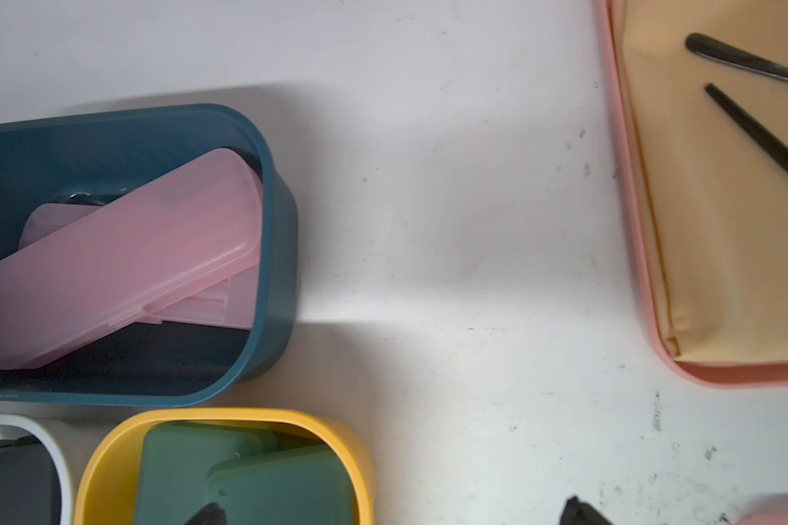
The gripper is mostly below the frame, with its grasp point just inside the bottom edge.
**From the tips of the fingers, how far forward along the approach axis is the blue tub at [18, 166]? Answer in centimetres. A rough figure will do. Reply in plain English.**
The approach depth from the fingertips to the blue tub at [18, 166] is about 21cm.

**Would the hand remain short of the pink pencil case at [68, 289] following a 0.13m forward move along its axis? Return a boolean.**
true

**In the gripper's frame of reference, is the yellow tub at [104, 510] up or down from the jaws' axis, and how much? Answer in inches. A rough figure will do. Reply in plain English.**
The up/down offset of the yellow tub at [104, 510] from the tool axis, in the gripper's own frame, is 4in down.

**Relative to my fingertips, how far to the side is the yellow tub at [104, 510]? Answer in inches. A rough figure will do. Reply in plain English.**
For the fingers to line up with the yellow tub at [104, 510], the hand should shift 6in to the left.

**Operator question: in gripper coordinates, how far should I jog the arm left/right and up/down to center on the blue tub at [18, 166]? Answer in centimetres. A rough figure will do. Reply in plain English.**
Aligning the claw with the blue tub at [18, 166] in gripper coordinates takes 27cm to the left and 6cm up.

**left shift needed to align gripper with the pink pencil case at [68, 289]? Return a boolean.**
true

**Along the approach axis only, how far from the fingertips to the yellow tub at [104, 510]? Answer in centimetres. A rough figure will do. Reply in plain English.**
The approach depth from the fingertips to the yellow tub at [104, 510] is about 7cm.

